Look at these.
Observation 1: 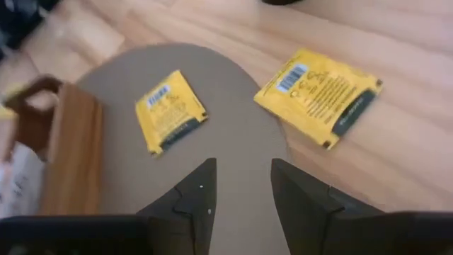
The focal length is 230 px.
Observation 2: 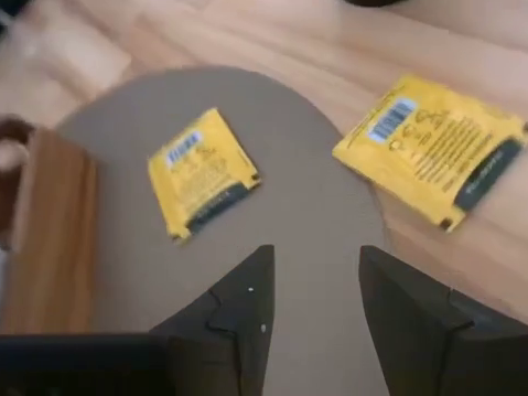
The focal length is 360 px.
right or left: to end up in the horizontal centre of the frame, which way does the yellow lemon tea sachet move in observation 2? left
